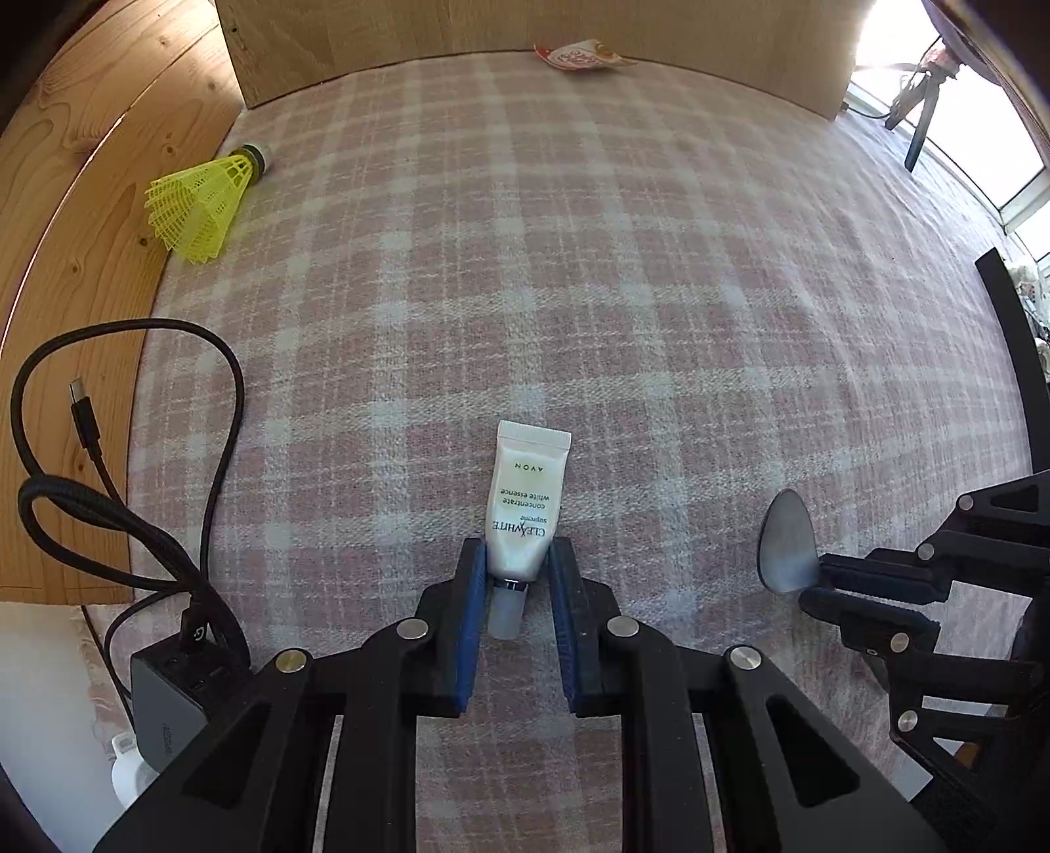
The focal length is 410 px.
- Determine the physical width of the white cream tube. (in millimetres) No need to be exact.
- 20mm
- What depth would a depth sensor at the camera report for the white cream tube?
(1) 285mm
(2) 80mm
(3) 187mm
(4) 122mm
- (4)
